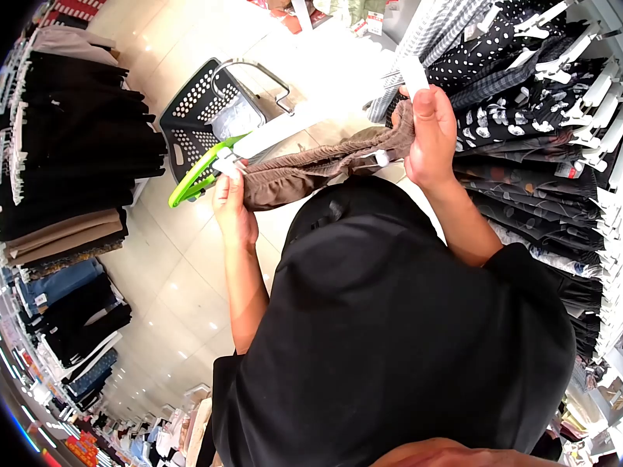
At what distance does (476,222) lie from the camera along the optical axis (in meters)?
0.272

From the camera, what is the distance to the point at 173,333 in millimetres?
1844

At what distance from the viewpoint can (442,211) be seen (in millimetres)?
289

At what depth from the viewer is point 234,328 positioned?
39.5 centimetres

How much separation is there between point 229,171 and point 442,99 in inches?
11.65

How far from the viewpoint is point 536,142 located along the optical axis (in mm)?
228

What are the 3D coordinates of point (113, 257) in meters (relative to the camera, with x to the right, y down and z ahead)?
(-1.905, 0.237, 1.697)

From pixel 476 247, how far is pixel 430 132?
0.591ft

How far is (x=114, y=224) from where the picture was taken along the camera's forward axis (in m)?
1.069

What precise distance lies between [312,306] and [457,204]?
0.708ft

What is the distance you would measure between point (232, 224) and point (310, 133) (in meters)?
1.053

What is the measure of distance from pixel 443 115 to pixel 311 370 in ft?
0.947

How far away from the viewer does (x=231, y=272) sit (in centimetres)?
37.2

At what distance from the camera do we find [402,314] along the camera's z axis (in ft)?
0.614

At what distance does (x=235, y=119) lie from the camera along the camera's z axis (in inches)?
45.22

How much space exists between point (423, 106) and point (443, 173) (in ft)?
0.264

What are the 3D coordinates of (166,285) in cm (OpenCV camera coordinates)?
(-118.8, 42.6, 167.0)

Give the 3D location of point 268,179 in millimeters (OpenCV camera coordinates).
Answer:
(-65, -80, 348)
